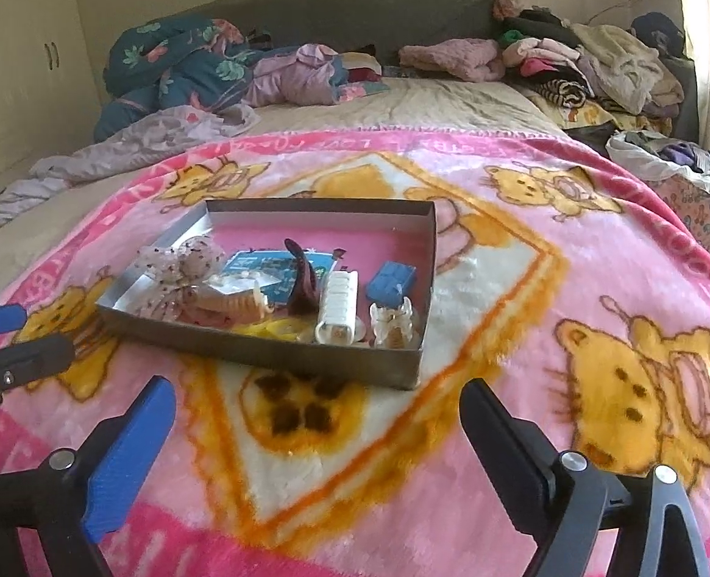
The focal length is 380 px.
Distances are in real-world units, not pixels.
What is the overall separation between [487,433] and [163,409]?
96mm

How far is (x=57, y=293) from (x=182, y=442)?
340 mm

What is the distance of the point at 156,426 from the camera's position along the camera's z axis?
9.4 cm

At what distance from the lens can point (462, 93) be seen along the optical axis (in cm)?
120.0

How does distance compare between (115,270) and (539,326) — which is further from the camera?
(115,270)

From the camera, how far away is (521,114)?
916 mm

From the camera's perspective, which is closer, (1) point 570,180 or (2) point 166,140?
(1) point 570,180

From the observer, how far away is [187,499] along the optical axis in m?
0.201

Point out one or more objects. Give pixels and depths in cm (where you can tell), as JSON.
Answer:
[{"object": "blue card", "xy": [259, 265]}, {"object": "shallow grey box", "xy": [259, 353], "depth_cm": 27.0}, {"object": "pink cartoon blanket", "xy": [564, 259], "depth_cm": 36.5}, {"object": "white clip", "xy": [337, 304], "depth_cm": 27.8}, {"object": "spotted fabric bow", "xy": [183, 262], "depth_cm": 32.9}, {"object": "small blue box", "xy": [390, 280], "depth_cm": 31.4}]

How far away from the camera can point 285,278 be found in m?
0.370

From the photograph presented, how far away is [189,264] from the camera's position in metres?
0.329

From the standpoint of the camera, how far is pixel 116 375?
279mm

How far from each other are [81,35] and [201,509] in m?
3.269

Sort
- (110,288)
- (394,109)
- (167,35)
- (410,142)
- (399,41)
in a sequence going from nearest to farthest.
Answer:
(110,288) → (410,142) → (394,109) → (167,35) → (399,41)

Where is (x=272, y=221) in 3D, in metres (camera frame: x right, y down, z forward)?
(-0.104, -0.085, 0.462)

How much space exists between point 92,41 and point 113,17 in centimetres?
27.7

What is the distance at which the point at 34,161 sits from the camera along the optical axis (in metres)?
1.707

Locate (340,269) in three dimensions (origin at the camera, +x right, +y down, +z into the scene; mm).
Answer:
(-15, -19, 374)
